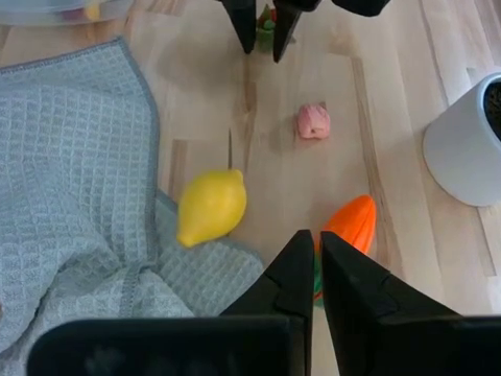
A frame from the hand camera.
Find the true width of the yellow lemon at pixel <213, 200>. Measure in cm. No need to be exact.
4
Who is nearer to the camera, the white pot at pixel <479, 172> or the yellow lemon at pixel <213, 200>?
yellow lemon
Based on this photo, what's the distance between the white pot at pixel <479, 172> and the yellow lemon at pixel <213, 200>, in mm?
212
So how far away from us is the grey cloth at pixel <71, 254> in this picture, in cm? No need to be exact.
17
